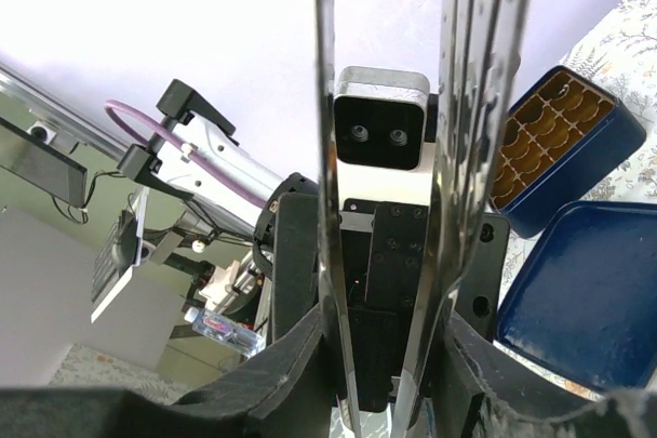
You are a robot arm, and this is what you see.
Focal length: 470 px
<question>To nudge the blue lid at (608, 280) with the gripper, which way should the gripper head, left or right, from the camera's view?</question>
<answer>right</answer>
<question>To set a sponge in the opposite half of the image from the blue lid, should the robot put it in the right or left half?</question>
<answer>left</answer>
